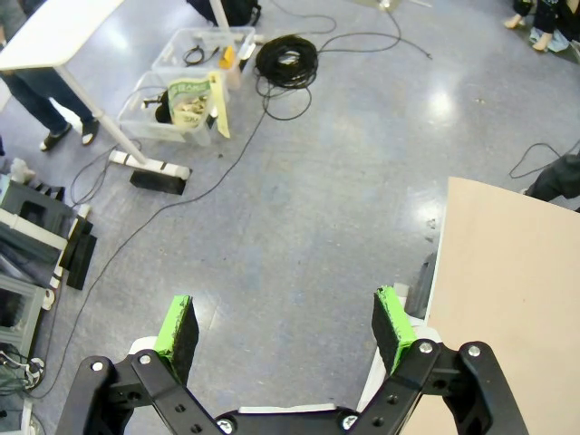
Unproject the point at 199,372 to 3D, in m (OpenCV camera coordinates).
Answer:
(-0.364, 0.618, 1.216)

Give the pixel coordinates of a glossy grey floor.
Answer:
(308, 181)

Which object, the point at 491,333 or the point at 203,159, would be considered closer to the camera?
the point at 491,333

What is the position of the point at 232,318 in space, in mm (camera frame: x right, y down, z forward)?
(-227, 390, 1274)

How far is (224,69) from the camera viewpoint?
60.58 inches

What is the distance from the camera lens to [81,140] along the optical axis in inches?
71.83

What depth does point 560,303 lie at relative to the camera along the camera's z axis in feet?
1.033

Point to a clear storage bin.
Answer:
(186, 86)

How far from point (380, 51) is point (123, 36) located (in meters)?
1.995

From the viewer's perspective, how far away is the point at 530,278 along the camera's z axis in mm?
335

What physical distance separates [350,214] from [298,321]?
1.580 ft

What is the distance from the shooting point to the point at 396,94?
1.517m

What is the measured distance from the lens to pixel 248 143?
60.68 inches

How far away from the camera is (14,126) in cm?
213.9

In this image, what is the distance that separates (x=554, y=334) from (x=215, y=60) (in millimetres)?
2022

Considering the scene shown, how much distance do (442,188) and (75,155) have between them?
2.112 metres

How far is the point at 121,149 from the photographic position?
5.554 feet

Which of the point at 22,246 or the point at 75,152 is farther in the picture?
the point at 75,152

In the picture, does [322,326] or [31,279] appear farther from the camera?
[31,279]

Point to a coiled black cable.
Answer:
(290, 56)
